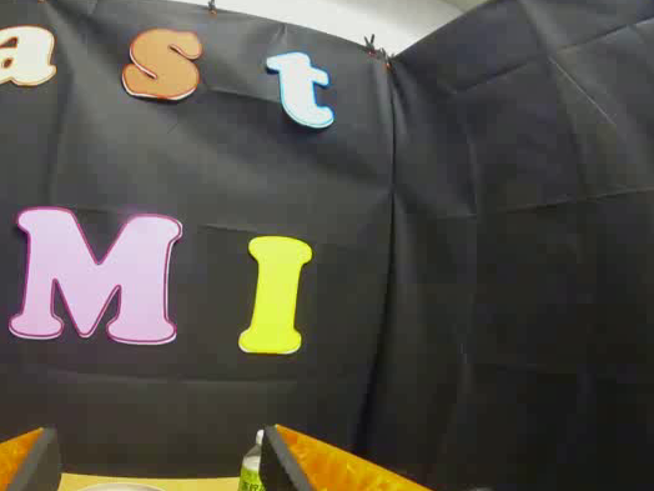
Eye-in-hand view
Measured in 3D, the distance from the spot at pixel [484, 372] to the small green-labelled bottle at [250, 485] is 57.9 centimeters.
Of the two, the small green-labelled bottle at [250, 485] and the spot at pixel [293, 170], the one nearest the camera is the small green-labelled bottle at [250, 485].
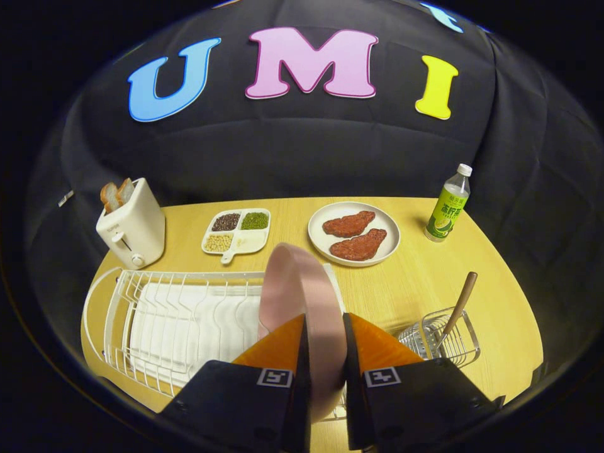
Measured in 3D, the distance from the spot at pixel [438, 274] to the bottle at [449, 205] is 16.2 centimeters.
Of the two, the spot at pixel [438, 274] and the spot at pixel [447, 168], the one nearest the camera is the spot at pixel [438, 274].
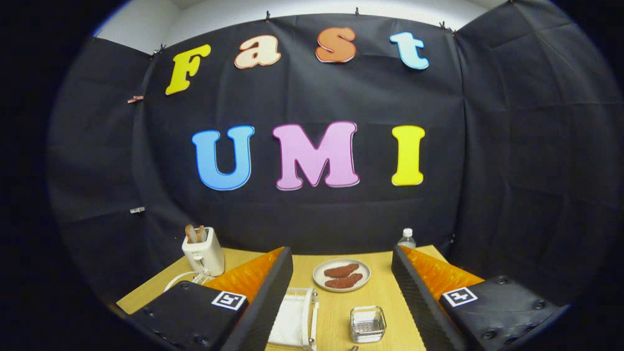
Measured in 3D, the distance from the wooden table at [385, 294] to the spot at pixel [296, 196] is 54.7 centimeters.
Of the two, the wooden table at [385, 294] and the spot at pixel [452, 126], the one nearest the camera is the wooden table at [385, 294].
